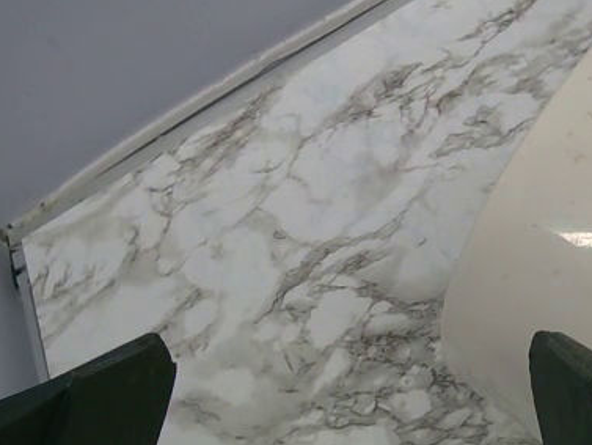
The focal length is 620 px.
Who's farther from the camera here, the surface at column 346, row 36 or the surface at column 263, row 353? the surface at column 346, row 36
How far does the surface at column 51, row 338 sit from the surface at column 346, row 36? approximately 403 millimeters
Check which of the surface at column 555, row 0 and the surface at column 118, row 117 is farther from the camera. the surface at column 118, row 117
